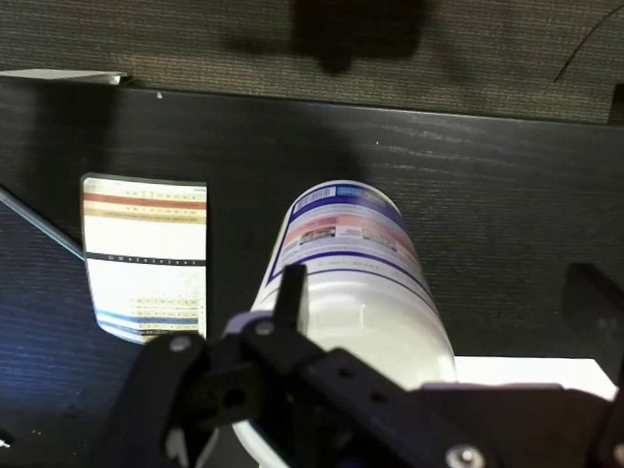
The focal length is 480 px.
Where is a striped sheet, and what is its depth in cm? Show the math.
Location: (145, 280)
Opposite edges: (86, 259), (206, 259)
Size in the image = 206 − 86 = 120 px
Physical size ≈ 10.1 cm
Distance = focal length × physical size ÷ size in the image = 480 × 10.1 ÷ 120 = 40.4 cm
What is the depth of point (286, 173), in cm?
39.0
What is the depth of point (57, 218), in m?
0.399
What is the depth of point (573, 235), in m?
0.410
